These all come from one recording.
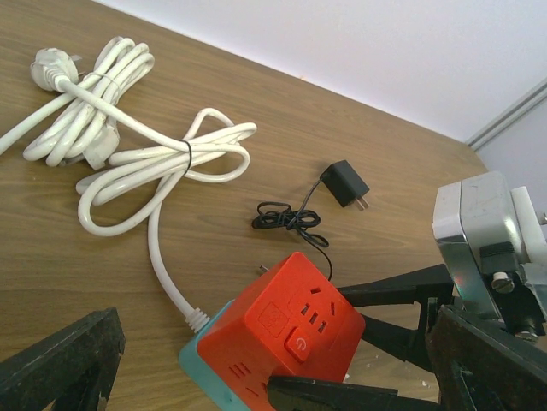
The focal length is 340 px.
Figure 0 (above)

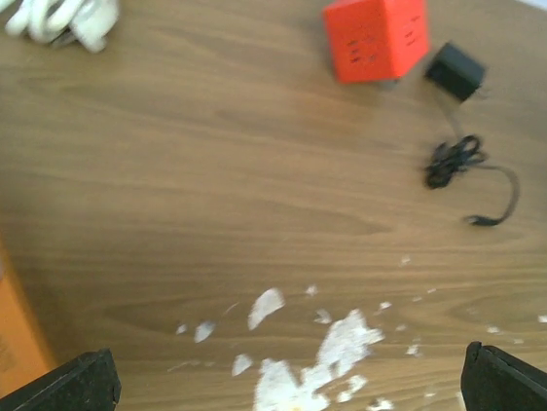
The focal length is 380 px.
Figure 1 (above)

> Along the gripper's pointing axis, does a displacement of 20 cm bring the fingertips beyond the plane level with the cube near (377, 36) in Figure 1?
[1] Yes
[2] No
[2]
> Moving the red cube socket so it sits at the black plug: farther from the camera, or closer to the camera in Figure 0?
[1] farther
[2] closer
[1]
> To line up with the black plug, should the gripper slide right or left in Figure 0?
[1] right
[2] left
[1]
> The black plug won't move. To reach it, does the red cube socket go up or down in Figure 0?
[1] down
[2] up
[2]
